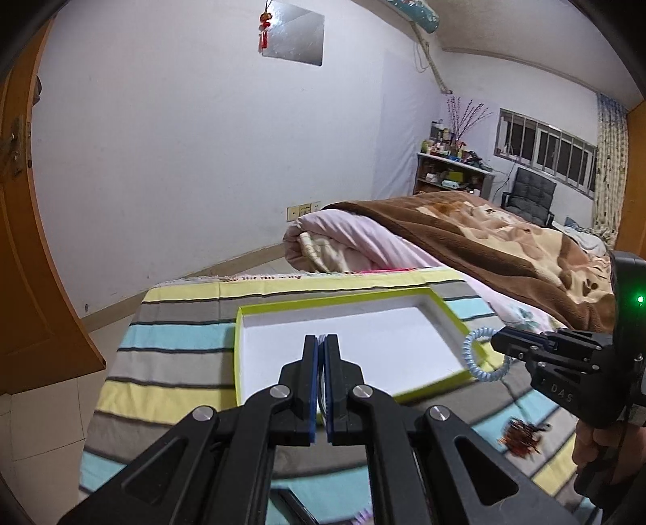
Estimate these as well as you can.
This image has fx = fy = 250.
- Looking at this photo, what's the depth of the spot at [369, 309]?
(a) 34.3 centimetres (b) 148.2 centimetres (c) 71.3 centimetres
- (a)
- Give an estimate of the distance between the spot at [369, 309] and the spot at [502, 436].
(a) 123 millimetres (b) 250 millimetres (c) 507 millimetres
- (b)
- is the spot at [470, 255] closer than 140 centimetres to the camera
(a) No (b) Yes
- (b)
